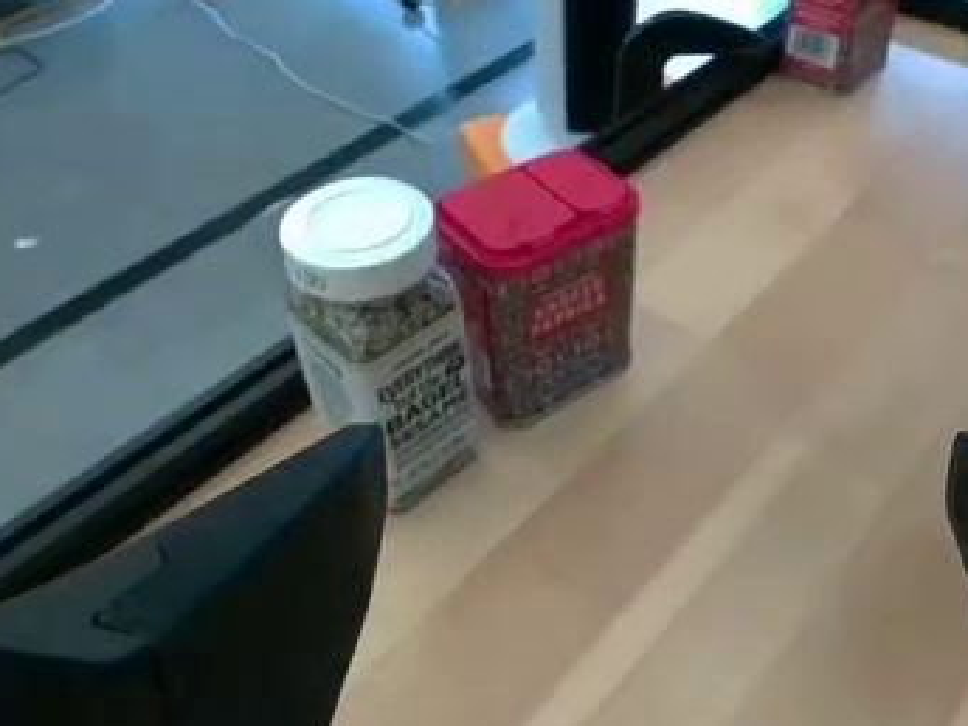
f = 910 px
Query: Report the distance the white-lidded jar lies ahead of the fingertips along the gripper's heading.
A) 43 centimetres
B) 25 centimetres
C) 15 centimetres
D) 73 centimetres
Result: C) 15 centimetres
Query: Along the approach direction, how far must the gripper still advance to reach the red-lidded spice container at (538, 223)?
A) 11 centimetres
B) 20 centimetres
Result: B) 20 centimetres
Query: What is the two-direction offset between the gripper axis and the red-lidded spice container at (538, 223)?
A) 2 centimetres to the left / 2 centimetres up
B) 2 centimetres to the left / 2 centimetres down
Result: B) 2 centimetres to the left / 2 centimetres down
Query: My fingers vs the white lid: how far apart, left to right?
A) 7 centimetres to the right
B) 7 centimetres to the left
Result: B) 7 centimetres to the left
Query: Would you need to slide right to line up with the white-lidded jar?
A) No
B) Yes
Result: A) No
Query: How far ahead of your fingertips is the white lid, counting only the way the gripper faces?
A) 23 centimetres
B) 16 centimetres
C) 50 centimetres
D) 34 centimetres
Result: B) 16 centimetres
